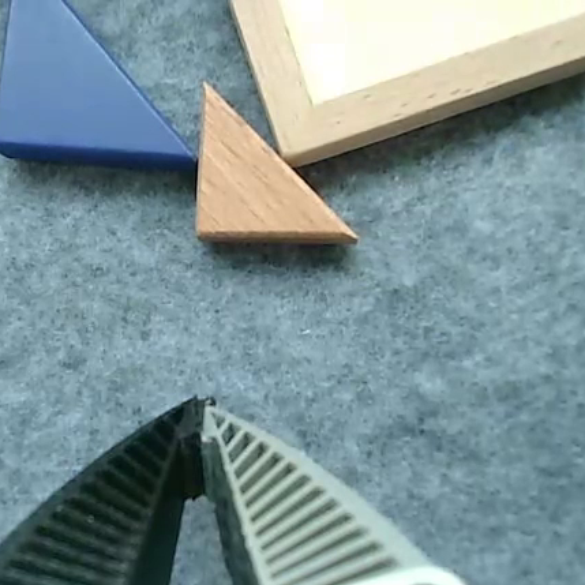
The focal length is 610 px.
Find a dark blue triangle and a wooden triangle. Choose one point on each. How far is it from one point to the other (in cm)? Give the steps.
Dark blue triangle: pixel (74, 96), depth: about 13.7 cm
Wooden triangle: pixel (250, 191), depth: about 13.0 cm
Offset across the image: about 4.5 cm
Depth offset = 13.7 - 13.0 = 0.7 cm
Straight-line distance = sqrt(offset across the image^2 + depth offset^2) = sqrt(4.5^2 + 0.7^2) = 4.6 cm
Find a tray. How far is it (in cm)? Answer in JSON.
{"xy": [441, 62], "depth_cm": 12.8}
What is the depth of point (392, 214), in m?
0.135
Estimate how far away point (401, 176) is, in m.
0.135
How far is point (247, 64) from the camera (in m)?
0.142
